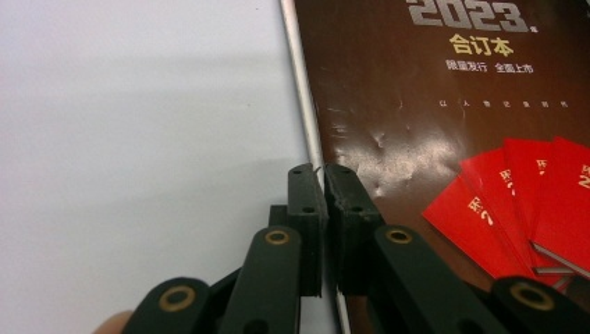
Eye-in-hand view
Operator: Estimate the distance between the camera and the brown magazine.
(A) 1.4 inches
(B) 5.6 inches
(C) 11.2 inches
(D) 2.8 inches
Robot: B
